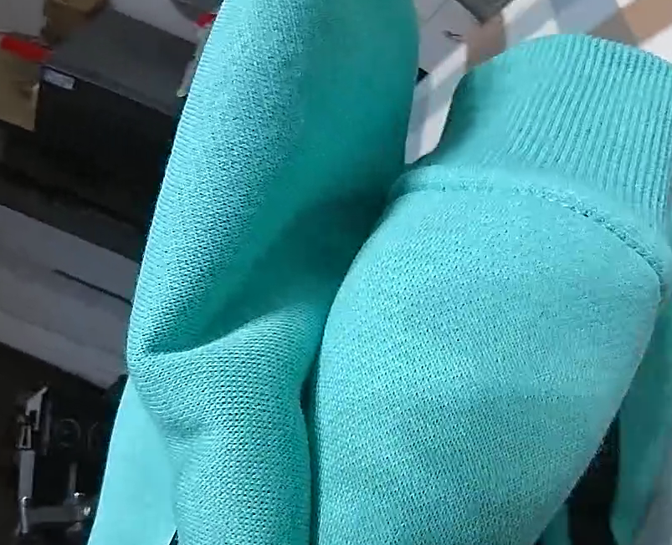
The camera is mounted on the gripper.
(1) Is the surface at (438, 10) nearer the camera than the surface at (98, 448) is?
Solution: No.
(2) Could you estimate how far the surface at (571, 367) is from the camera?
Solution: 0.2 feet.
(3) Any idea how far the surface at (61, 119) is from the surface at (655, 401)?
Solution: 7.3 feet.
(4) Depth-wise, which is further back, the surface at (61, 119) or the surface at (655, 401)?
Solution: The surface at (61, 119).
(5) For this image, determine the depth of the surface at (68, 349).
Solution: 9.2 feet.
(6) i need the depth for the surface at (79, 161)
Solution: 6.9 feet.
(7) Roughly how far is the surface at (79, 161) from the surface at (438, 10) in the actual scene?
Solution: 5.4 feet.
